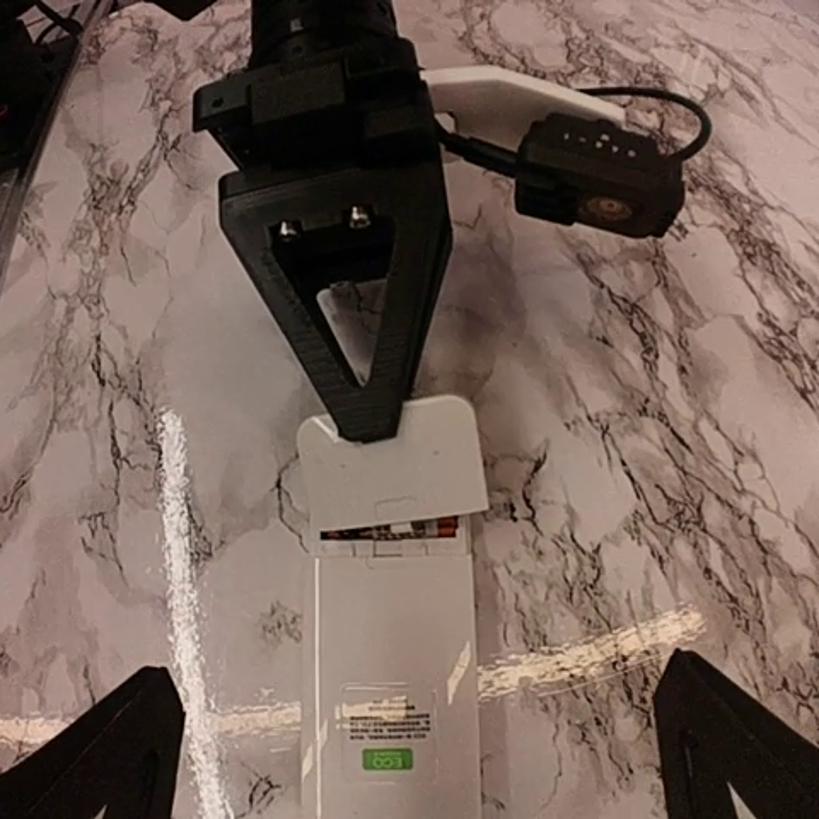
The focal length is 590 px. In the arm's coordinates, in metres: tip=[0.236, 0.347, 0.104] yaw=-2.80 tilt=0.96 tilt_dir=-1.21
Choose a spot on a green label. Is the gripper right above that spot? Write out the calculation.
Green label: pixel (384, 760)
Spot straight below the gripper: (423, 700)
Gap right in the picture ≈ -0.012 m
Gap up in the picture ≈ -0.018 m
Picture right, in the arm's axes = (cos(yaw), sin(yaw)) = (cos(-2.80), sin(-2.80)) = (-0.942, -0.335)
Picture up, in the arm's axes = (-sin(yaw), cos(yaw)) = (0.335, -0.942)
Move = gap right * picture right + gap up * picture up = -0.012 * (-0.942, -0.335) + (-0.018) * (0.335, -0.942) = (0.005, 0.021) m
Target = tip + move = (0.236, 0.347) + (0.005, 0.021) = (0.241, 0.368) m
Length of the move = sqrt(0.005^2 + 0.021^2) = 0.022 m
Lined up (within 0.02 m)? 0.022 >= 0.02, so no
